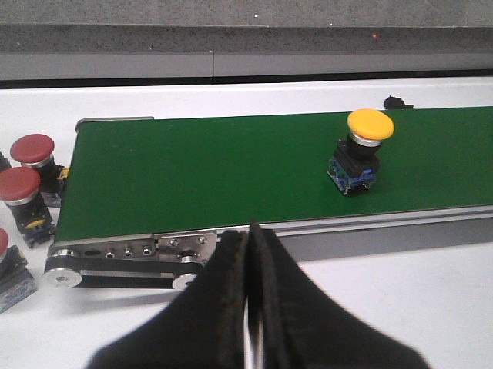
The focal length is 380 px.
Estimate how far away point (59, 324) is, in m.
0.32
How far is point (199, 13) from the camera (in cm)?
54.2
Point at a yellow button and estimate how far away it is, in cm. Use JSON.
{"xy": [368, 123], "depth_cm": 31.6}
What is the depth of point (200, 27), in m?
0.52
